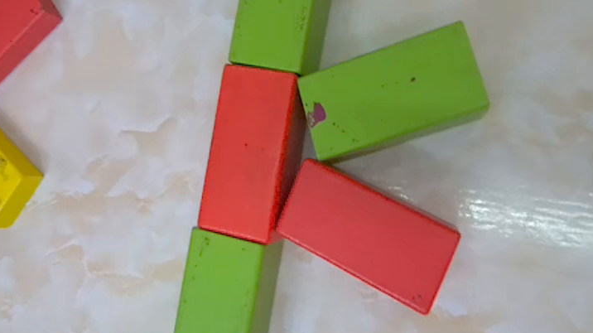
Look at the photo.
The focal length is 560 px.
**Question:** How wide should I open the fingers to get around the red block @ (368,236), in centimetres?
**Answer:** approx. 2.8cm

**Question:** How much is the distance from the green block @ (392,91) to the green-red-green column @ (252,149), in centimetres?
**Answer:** approx. 5.3cm

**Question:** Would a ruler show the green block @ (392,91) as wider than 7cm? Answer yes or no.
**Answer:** no

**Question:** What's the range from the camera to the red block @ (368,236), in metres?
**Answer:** approx. 0.191m

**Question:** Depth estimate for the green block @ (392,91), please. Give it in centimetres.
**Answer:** approx. 19.1cm

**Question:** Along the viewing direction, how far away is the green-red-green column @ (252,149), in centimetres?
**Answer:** approx. 20.4cm

